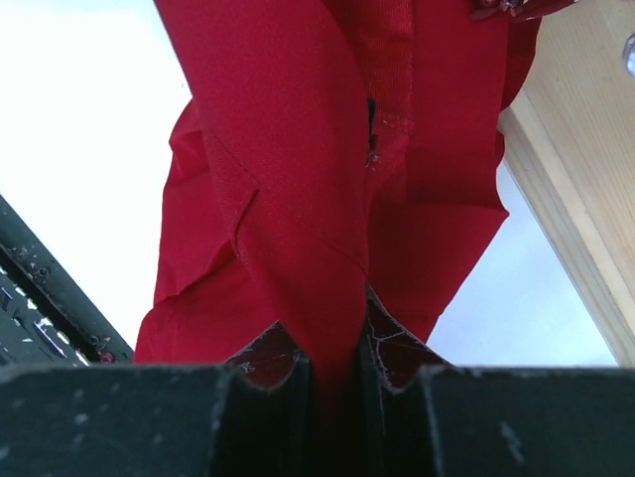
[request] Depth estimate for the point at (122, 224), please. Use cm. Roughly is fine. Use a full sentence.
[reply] The point at (122, 224) is at a depth of 34 cm.
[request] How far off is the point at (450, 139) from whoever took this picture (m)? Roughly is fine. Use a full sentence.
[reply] The distance between the lens and the point at (450, 139) is 0.18 m.
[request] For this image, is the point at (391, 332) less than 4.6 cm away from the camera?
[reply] no
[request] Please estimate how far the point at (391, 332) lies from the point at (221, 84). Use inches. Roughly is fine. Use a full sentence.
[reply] In the real scene, the point at (391, 332) and the point at (221, 84) are separated by 3 in, point to point.
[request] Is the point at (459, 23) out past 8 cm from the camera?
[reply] yes
